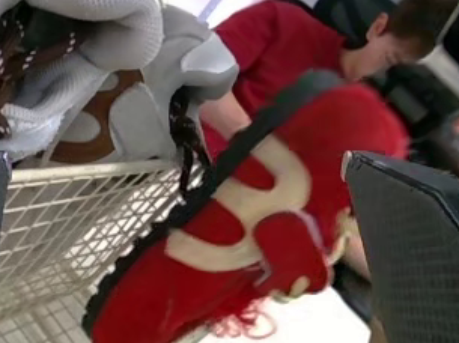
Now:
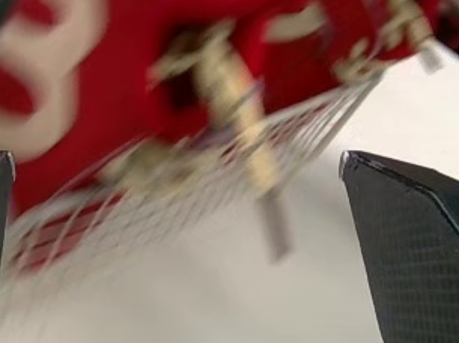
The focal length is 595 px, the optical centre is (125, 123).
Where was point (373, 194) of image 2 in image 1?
on the gripper
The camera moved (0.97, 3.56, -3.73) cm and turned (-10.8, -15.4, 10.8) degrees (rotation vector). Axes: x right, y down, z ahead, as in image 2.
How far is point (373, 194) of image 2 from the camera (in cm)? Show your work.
Same point in image 1: it moves with the camera, so can't triangulate
Depth by eye ≈ 9.4 cm
